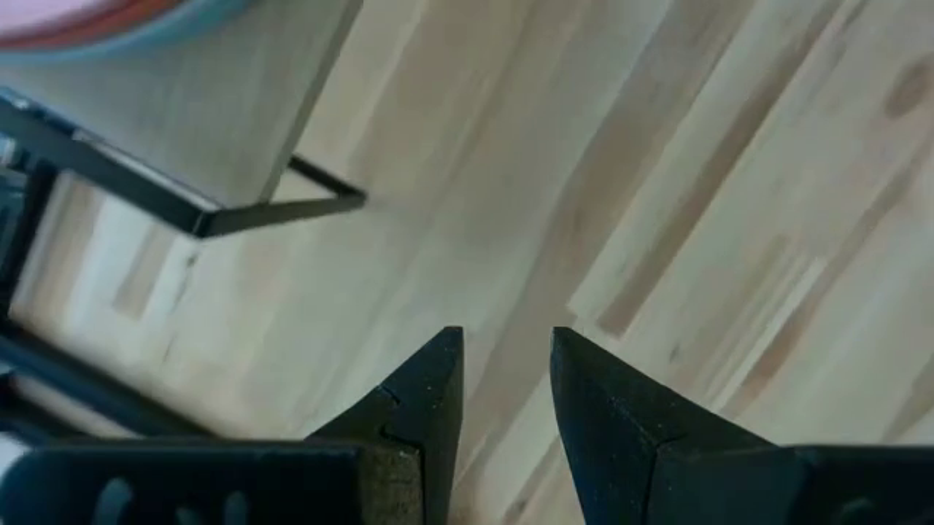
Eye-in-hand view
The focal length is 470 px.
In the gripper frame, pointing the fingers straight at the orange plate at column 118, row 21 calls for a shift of 105 mm to the left and 75 mm up.
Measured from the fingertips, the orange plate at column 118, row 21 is 137 mm away.
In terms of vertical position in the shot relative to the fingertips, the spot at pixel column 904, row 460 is further down.
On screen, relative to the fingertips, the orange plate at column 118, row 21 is higher.
